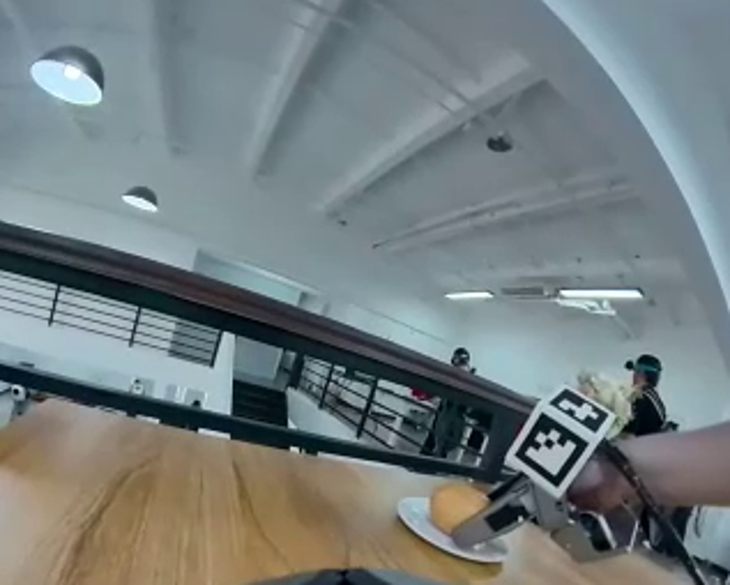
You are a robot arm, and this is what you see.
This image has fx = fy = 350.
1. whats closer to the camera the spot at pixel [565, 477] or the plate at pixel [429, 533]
the spot at pixel [565, 477]
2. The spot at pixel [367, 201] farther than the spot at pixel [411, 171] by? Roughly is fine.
approximately 0.8m
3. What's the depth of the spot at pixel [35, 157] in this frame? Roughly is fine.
approximately 3.6m
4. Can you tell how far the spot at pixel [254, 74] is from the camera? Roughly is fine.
approximately 3.2m
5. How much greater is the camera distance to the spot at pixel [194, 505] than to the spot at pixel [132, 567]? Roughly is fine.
approximately 0.1m
